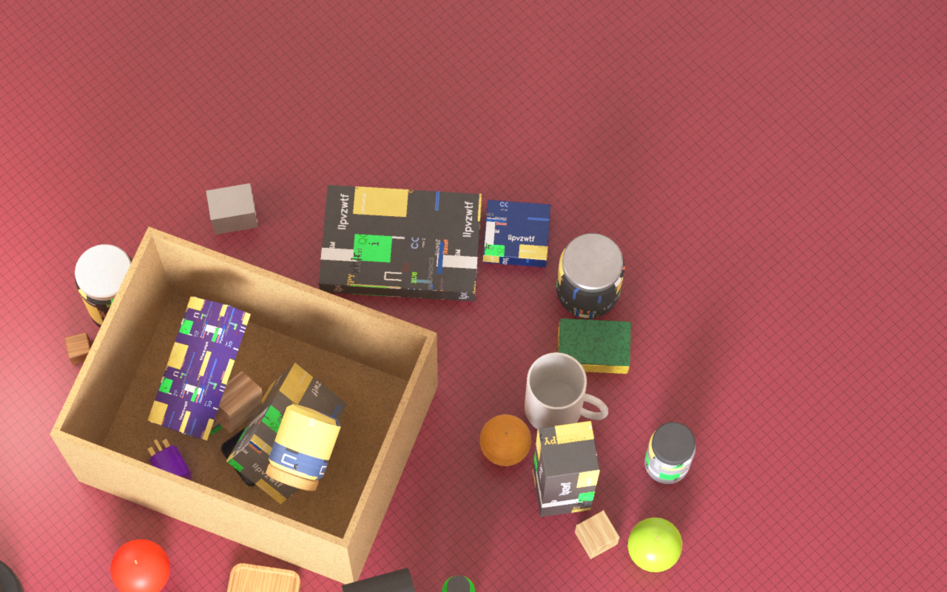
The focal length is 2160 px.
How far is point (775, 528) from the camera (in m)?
2.880
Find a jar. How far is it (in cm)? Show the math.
Position in the image: (669, 453)
Edges: (649, 444), (691, 460)
Apparent span = sqrt((691 - 649)**2 + (460 - 444)**2) = 45 px
Actual span ~ 5.8 cm
Depth = focal length * actual span / apparent span = 2160 * 5.8 / 45 = 278.4 cm
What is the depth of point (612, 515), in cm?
288.4
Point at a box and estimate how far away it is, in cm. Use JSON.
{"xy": [565, 468], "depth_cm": 270.0}
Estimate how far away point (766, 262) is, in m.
3.012
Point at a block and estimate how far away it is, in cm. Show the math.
Position in the image: (231, 209)
Edges: (209, 212), (254, 205)
Apparent span = sqrt((254 - 209)**2 + (212 - 205)**2) = 46 px
Actual span ~ 6.2 cm
Depth = focal length * actual span / apparent span = 2160 * 6.2 / 46 = 291.1 cm
